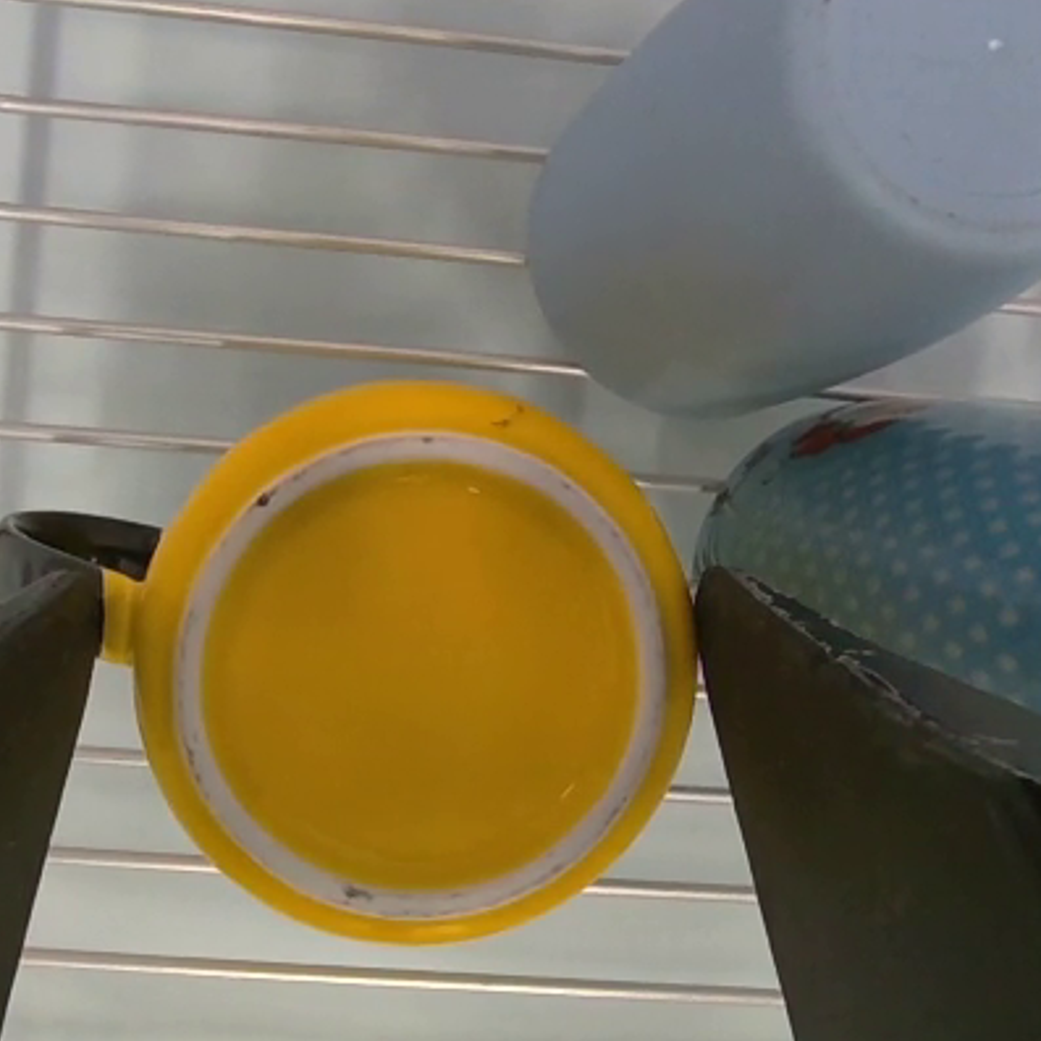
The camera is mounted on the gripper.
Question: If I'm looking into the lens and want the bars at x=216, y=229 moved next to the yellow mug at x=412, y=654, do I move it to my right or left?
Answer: left

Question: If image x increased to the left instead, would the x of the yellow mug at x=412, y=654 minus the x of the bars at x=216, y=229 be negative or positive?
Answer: negative

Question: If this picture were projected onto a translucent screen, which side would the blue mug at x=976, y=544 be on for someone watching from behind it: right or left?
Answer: left

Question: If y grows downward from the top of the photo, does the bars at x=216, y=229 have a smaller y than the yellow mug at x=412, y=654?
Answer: yes

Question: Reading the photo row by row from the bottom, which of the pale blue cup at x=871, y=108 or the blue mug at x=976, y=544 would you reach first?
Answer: the blue mug

